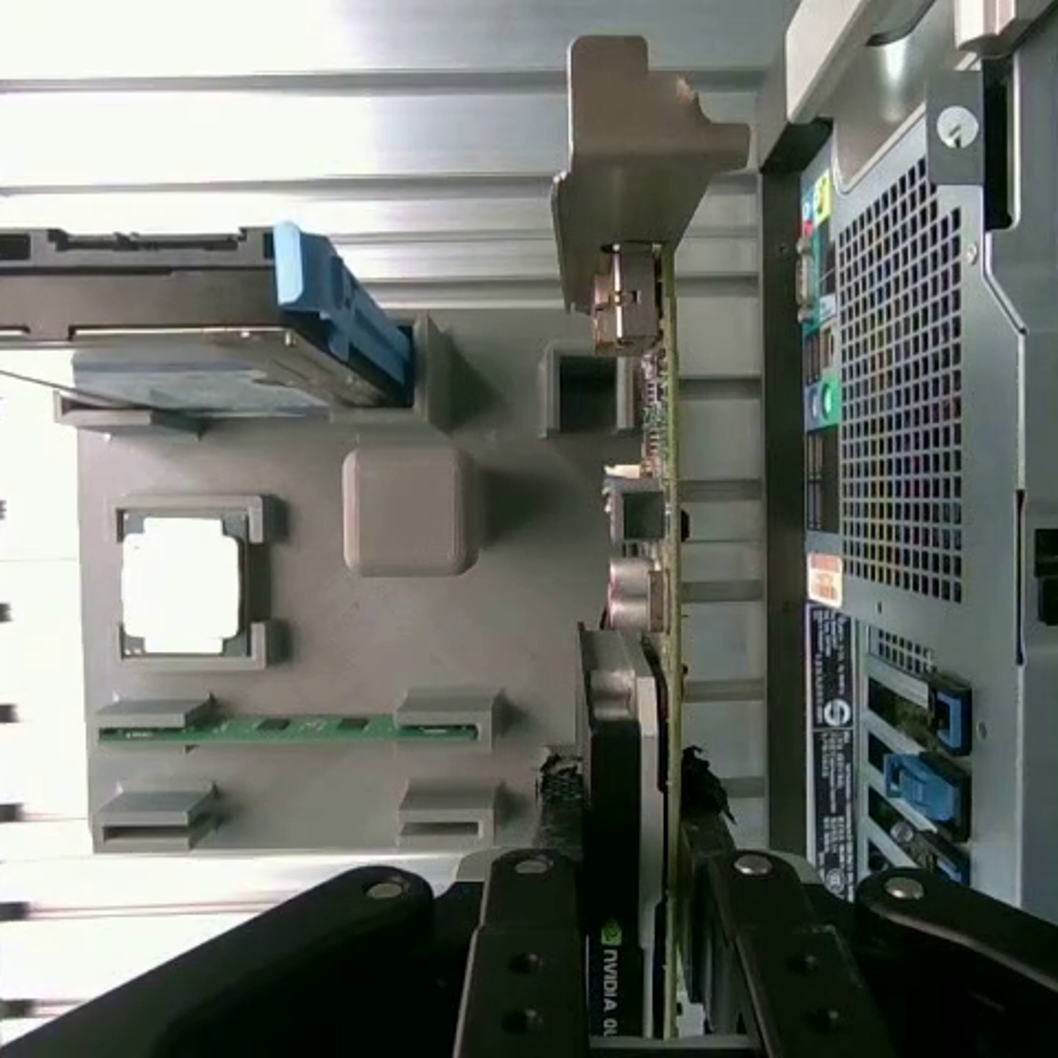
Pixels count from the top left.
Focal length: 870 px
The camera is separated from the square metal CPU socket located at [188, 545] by 315mm.
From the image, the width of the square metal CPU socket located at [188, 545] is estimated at 46mm.
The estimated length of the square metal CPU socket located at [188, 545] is 64mm.
